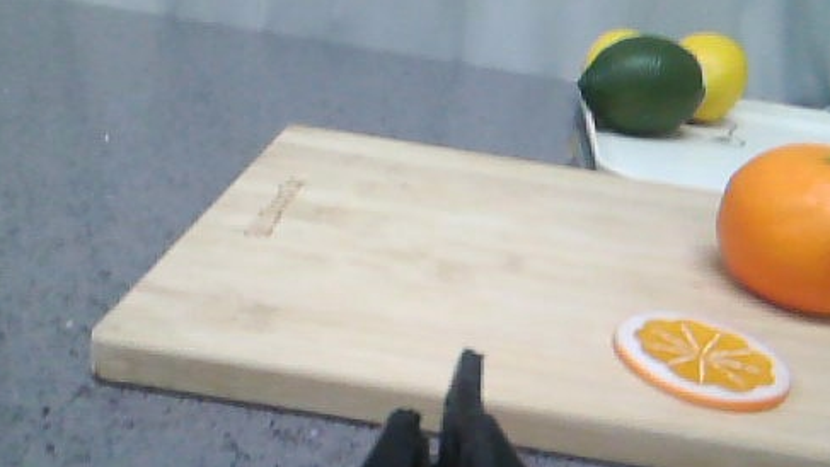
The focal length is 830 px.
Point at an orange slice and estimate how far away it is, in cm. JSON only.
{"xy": [708, 363], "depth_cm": 28.0}
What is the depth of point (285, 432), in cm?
25.0
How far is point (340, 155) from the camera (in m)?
0.434
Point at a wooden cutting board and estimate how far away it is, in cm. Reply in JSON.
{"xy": [329, 290], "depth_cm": 29.9}
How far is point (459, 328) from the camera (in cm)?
28.8
